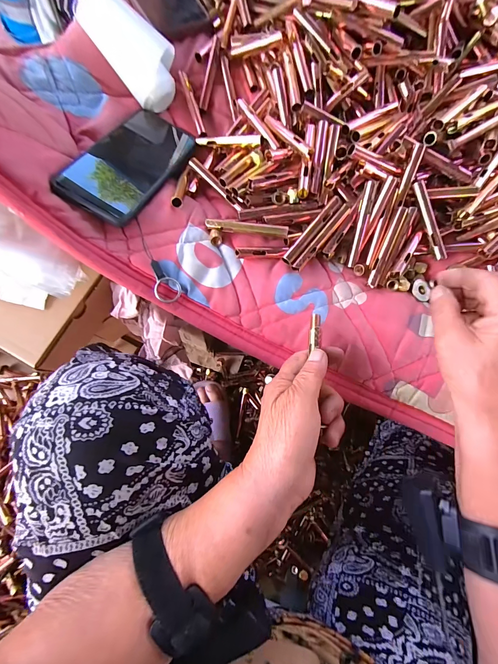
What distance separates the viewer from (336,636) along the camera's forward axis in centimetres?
28.9

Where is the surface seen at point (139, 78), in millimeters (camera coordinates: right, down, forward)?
(-120, -280, 329)

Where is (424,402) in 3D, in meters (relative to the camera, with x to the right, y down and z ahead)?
(0.173, 0.070, 0.294)

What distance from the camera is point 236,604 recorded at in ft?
0.701

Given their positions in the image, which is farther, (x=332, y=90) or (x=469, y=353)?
(x=332, y=90)

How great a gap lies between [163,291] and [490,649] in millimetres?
367

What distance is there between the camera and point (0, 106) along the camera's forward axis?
26.5 centimetres

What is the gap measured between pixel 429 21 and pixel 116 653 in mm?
651

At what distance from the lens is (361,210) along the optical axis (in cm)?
30.4

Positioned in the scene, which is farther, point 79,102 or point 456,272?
point 79,102

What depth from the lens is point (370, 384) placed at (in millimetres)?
299

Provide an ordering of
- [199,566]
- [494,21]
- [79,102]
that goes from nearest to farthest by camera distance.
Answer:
[199,566] < [79,102] < [494,21]

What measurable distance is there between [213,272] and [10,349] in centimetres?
26.5

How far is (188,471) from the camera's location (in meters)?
0.241

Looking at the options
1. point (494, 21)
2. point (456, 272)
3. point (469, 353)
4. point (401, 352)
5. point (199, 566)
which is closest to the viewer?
point (199, 566)

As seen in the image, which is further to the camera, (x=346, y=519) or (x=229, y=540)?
(x=346, y=519)

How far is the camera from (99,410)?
8.00 inches

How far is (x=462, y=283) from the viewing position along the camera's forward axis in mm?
239

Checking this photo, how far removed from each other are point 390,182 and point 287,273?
0.431 feet

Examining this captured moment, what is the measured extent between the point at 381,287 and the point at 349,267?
40 mm

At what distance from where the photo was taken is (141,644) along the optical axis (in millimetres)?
174

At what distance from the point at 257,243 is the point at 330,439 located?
7.89 inches

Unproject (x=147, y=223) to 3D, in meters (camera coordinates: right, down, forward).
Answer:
(-0.100, -0.107, 0.295)
